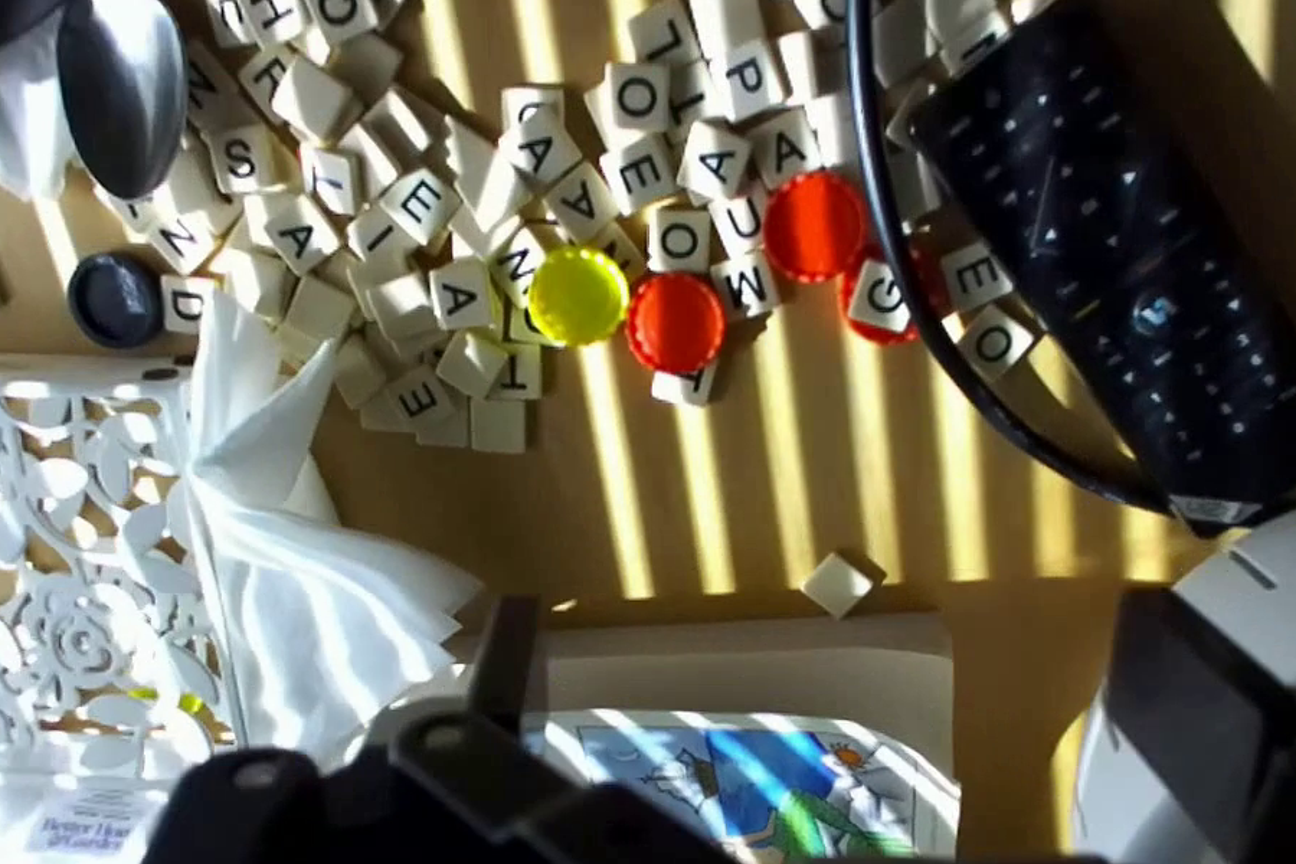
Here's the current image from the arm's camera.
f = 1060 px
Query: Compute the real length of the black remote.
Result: 15.9cm
